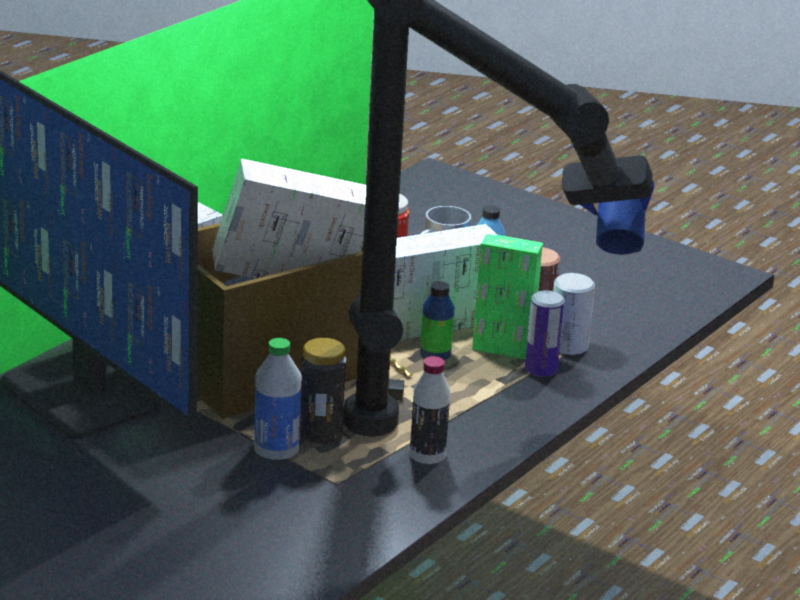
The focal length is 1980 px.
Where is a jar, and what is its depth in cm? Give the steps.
Location: (322, 390)
Edge pixels: (321, 443), (324, 338)
Apparent span = √((324 − 321)² + (443 − 338)²) = 105 px
Actual span ≈ 15.8 cm
Depth = focal length × actual span / apparent span = 1980 × 15.8 / 105 = 297.9 cm
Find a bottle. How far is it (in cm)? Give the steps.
Location: (437, 322)
Edge pixels: (422, 319), (453, 321)
Apparent span = √((453 − 422)² + (321 − 319)²) = 31 px
Actual span ≈ 5.0 cm
Depth = focal length × actual span / apparent span = 1980 × 5.0 / 31 = 319.4 cm
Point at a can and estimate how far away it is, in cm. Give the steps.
Location: (575, 312)
Edge pixels: (574, 273), (574, 355)
Apparent span = 355 − 273 = 82 px
Actual span ≈ 13.4 cm
Depth = focal length × actual span / apparent span = 1980 × 13.4 / 82 = 323.6 cm
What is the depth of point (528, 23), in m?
5.941
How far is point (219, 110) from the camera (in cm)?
358.6
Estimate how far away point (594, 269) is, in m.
3.517
